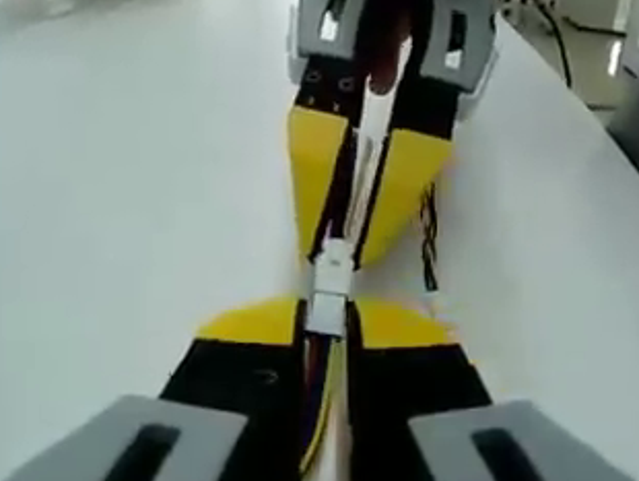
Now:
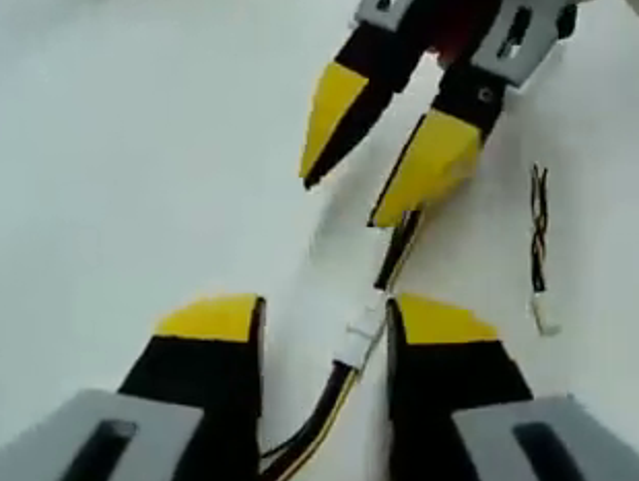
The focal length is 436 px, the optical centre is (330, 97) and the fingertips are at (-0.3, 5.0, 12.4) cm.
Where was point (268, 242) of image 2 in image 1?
[203, 269]
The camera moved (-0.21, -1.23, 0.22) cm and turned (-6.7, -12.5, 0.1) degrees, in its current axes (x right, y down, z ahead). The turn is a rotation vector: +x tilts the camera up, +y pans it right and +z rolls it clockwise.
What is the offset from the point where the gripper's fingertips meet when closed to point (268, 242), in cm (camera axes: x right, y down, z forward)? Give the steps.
Match in image 1: (203, 269)
Lens distortion: too large to triangulate
Depth by eye ≈ 19.3 cm
Right of the camera ≈ -2.8 cm
Down from the camera ≈ 6.7 cm
From the fingertips = (right, down, depth) - fingertips = (-2.8, 6.7, 19.3) - (-0.3, 5.0, 12.4) = (-2.5, 1.7, 6.9) cm
Between the fingers? no
